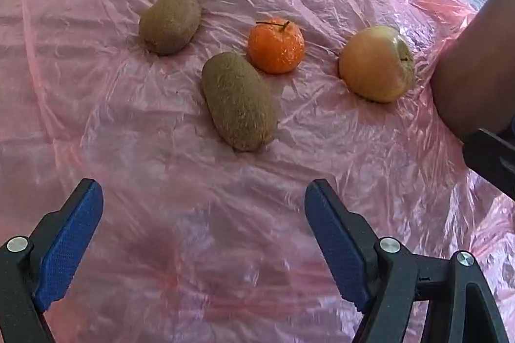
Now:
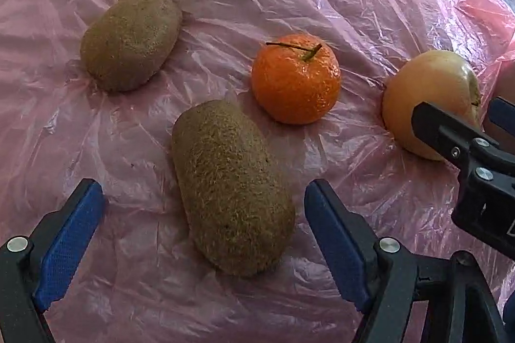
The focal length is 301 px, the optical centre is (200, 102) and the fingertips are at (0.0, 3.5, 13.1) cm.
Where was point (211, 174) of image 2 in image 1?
[228, 84]
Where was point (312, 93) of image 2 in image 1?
[285, 51]
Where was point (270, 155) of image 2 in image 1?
[260, 79]
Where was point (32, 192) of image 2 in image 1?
[113, 111]
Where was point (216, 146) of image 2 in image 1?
[230, 71]
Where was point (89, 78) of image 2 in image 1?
[144, 46]
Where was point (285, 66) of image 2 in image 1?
[267, 34]
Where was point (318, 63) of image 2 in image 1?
[288, 33]
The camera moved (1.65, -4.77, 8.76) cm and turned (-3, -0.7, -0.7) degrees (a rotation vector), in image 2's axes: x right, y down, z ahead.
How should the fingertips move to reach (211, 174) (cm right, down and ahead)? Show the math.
In image 1: (228, 84)
Lens distortion: small
Corrected for the turn = (228, 84) rotated by (3, 0.7, 0.7) degrees = (232, 68)
Shift in y = 68 - 174 = -106 px
Pixels from centre = 68 - 102 = -34 px
Depth = (focal length * move down - pixels from centre * move ahead) / shift = (301 * (-4.77) - (-34) * 8.76) / (-106) = (-1435.77 - (-297.84)) / (-106) = -1137.93 / (-106) = 10.7 cm
Right of the camera = (x - centre x) * depth / focal length = (211 - 200) * 10.7 / 301 = 0.4 cm
Down from the camera = (y - centre y) * depth / focal length = (174 - 102) * 10.7 / 301 = 2.6 cm
From the fingertips = (right, down, depth) - fingertips = (0.4, 2.6, 10.7) - (0.0, 3.5, 13.1) = (0.4, -0.9, -2.4) cm
Would closing now pinch that exact spot? maybe
